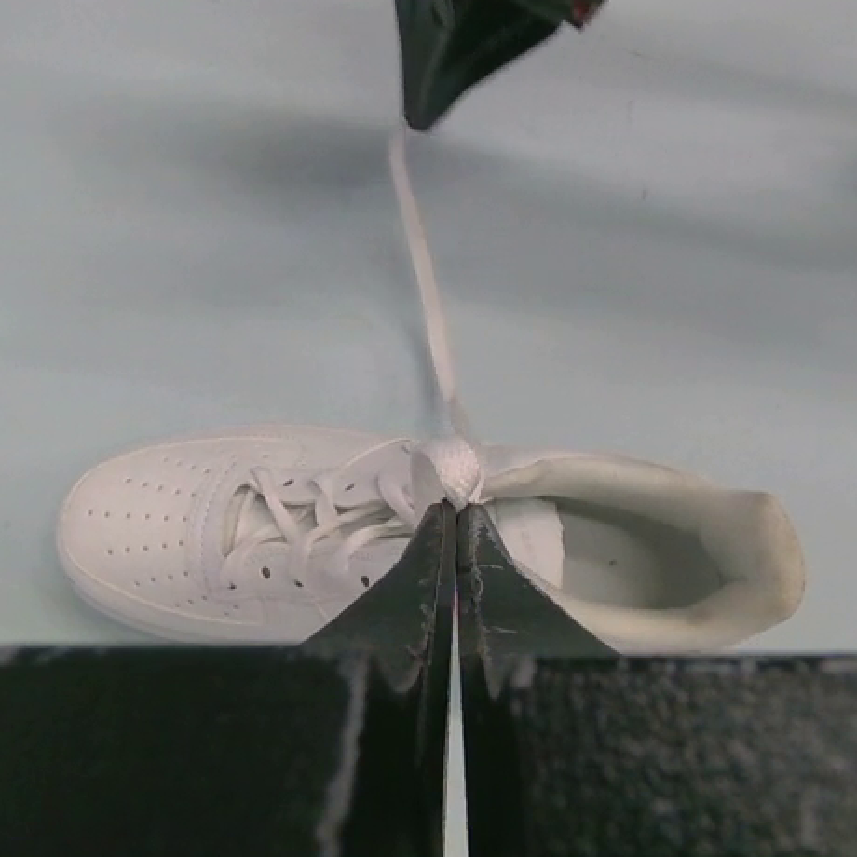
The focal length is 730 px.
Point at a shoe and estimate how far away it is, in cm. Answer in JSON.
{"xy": [244, 535], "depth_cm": 26.5}
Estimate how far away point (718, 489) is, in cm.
25.7
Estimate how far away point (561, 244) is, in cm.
40.0
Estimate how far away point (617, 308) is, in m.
0.390
